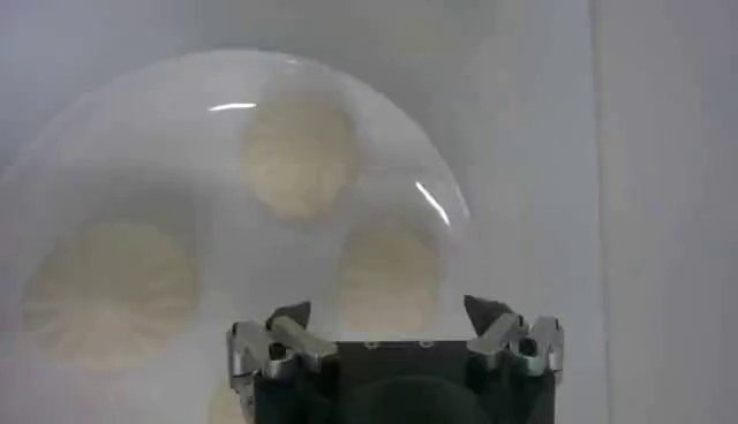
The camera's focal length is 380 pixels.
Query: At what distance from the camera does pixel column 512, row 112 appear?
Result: 36.9 centimetres
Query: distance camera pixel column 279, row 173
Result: 26.8 centimetres
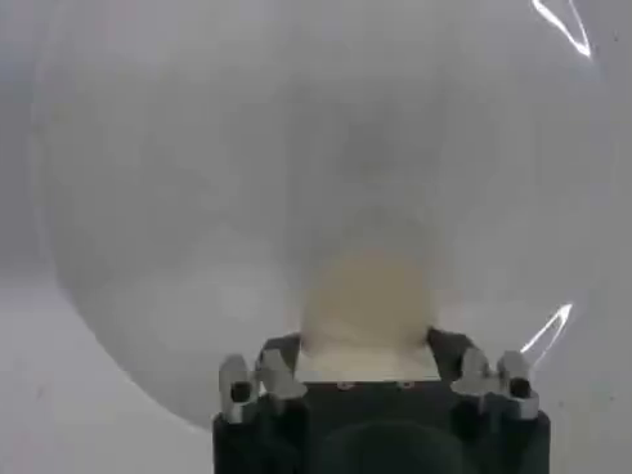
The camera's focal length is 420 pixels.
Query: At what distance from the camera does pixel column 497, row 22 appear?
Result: 22.8 centimetres
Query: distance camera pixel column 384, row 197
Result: 23.4 centimetres
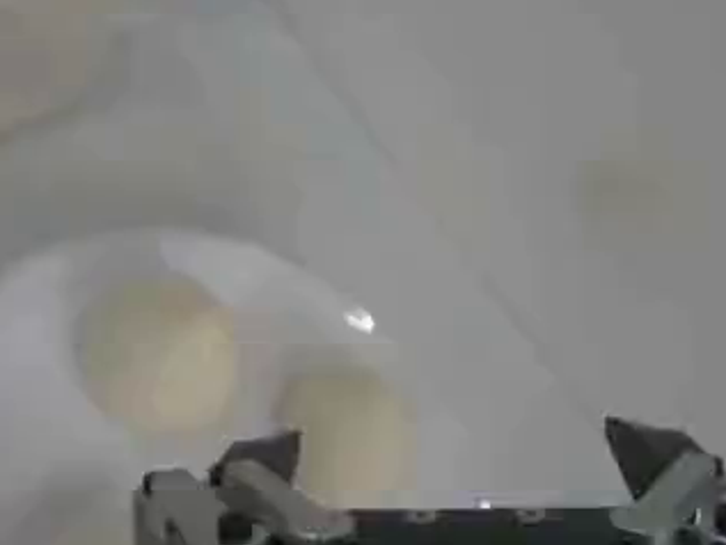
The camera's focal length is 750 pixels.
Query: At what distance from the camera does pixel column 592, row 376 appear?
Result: 61.4 centimetres
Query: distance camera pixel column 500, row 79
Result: 58.4 centimetres
